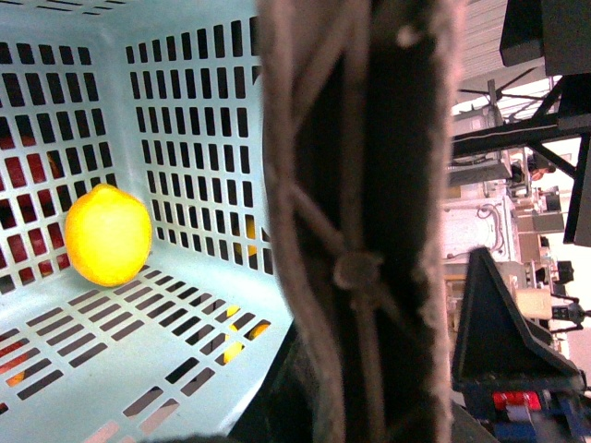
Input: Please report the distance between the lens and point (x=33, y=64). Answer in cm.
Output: About 25.9 centimetres.
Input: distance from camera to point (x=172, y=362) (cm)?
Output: About 24.5 centimetres.
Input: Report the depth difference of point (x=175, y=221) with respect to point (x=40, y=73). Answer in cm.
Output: About 7.4 centimetres.
